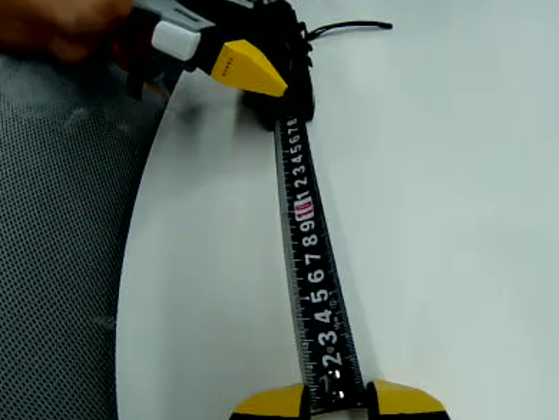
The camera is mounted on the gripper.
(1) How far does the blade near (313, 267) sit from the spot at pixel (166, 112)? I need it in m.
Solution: 0.262
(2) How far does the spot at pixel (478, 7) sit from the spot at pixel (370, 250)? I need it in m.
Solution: 0.441
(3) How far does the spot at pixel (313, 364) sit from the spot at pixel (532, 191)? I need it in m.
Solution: 0.164
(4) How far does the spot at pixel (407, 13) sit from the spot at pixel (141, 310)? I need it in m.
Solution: 0.438
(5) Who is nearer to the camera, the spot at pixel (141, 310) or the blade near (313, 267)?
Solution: blade near (313, 267)
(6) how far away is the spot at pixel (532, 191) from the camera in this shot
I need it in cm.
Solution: 13.9
